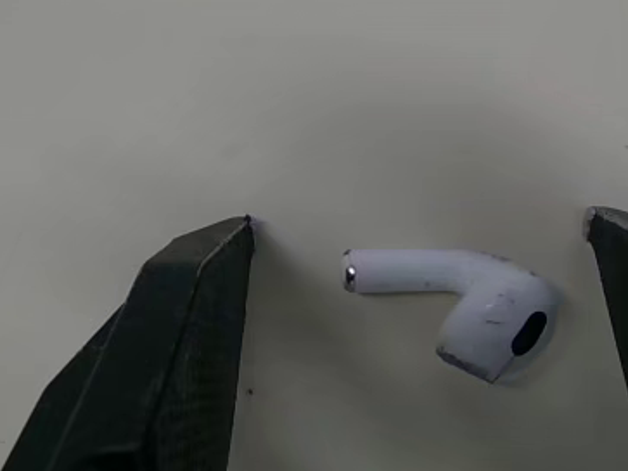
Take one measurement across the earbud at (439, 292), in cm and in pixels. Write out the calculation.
True size ~ 3.0 cm
Edge pixels: (353, 249), (545, 345)
Size in the image = sqrt((545 - 353)**2 + (345 - 249)**2) = 215 px
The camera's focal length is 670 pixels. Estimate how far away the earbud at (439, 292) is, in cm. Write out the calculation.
Depth = focal length * true size / size in the image = 670 * 3.0 / 215 = 9.3 cm
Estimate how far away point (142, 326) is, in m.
0.067
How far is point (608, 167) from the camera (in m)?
0.103
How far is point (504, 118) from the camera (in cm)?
10.4
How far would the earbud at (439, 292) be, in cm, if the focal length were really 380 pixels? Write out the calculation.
Depth = focal length * true size / size in the image = 380 * 3.0 / 215 = 5.3 cm
